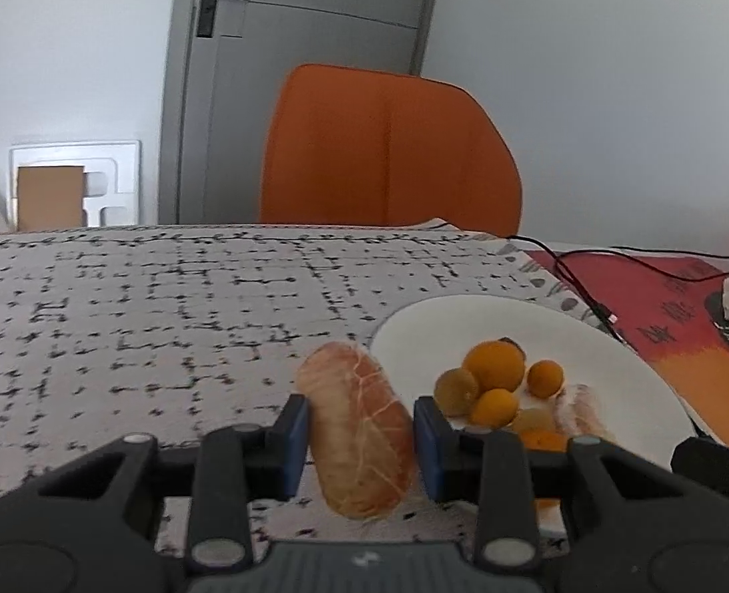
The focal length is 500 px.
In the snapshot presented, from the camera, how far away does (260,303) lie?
36.3 cm

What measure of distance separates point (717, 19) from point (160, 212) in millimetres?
1697

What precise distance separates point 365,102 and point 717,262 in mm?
684

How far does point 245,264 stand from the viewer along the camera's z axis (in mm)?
406

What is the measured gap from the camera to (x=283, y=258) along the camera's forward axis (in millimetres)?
437

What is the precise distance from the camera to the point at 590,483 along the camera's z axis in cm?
7.7

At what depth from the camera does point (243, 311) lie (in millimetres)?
351

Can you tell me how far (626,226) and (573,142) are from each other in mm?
258

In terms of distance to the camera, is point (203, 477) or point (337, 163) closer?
point (203, 477)

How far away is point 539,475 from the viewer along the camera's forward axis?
0.093 metres

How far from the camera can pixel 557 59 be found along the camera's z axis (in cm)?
108.2

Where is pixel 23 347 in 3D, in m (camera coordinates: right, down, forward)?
(-0.220, 0.034, 0.264)

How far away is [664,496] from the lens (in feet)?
0.237

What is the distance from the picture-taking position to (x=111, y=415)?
9.19 inches

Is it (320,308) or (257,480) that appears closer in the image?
(257,480)

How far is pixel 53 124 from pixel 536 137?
58.25 inches

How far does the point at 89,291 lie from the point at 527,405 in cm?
32.3

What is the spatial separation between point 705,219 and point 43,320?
100.1 cm

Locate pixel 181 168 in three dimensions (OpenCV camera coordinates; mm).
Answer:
(-624, -433, 1568)

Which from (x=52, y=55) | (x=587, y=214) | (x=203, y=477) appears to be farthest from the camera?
(x=52, y=55)

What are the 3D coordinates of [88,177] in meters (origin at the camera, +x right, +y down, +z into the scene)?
(-0.919, -0.391, 1.435)

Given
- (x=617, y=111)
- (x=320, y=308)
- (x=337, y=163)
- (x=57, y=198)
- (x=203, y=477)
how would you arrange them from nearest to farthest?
(x=203, y=477)
(x=320, y=308)
(x=337, y=163)
(x=617, y=111)
(x=57, y=198)

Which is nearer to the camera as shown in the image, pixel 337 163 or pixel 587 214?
pixel 337 163
